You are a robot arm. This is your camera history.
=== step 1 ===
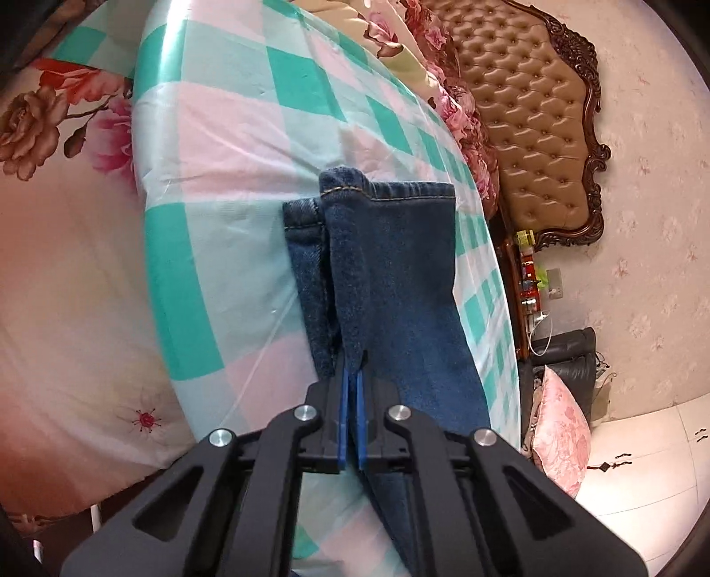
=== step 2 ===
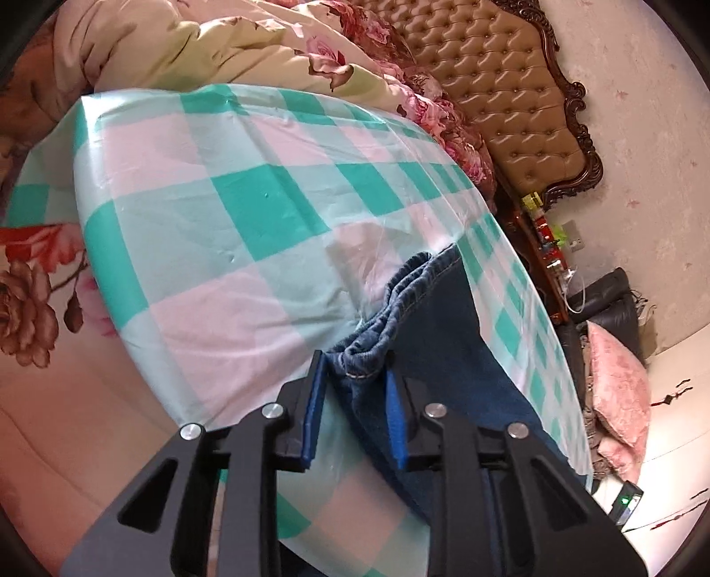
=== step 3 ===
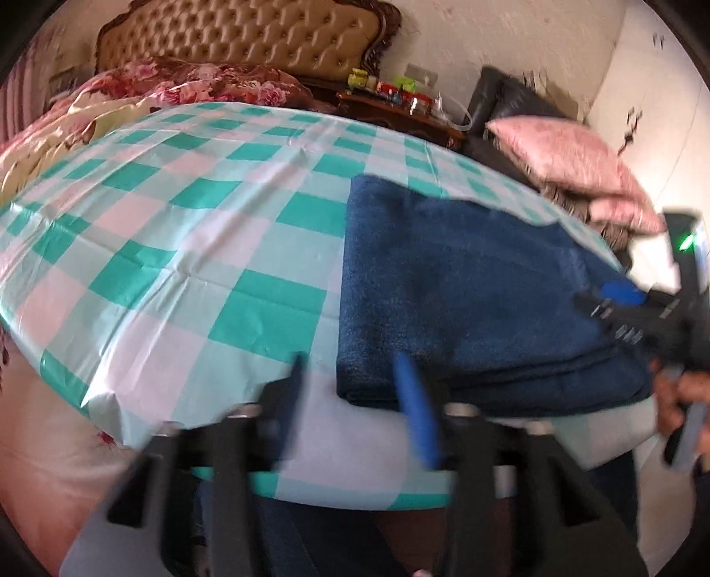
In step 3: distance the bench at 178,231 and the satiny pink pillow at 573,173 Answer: 1050 millimeters.
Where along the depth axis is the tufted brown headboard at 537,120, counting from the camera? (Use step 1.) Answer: 971 millimeters.
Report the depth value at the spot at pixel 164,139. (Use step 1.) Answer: 70 millimeters.
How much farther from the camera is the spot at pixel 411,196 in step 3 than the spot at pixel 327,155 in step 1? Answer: 106 millimeters.
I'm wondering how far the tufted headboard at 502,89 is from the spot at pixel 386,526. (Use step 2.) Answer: 1593 millimeters.
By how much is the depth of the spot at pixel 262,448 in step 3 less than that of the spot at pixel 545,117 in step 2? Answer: 823 millimeters.
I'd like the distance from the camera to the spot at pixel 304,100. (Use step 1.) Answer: 132 millimeters.
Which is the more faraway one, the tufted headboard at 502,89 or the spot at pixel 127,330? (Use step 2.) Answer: The tufted headboard at 502,89.
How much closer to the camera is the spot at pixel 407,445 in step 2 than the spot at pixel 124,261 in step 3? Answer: 81 millimeters.
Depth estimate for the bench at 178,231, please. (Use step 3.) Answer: 179 millimeters.
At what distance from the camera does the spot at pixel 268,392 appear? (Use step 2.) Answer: 107 millimeters.
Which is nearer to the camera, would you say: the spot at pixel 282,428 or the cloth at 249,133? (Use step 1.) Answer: The spot at pixel 282,428.
